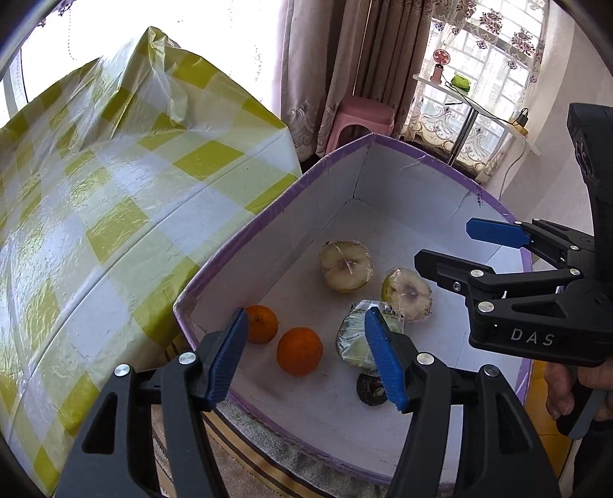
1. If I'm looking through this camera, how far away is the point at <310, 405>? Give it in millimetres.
About 187mm.
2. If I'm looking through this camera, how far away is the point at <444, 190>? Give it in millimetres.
About 273mm.
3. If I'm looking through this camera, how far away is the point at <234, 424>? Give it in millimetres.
About 107mm.
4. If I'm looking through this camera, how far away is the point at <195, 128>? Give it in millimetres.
About 238mm.
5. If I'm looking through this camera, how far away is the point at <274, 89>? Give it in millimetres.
About 843mm.
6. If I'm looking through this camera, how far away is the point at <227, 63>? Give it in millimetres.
About 625mm.
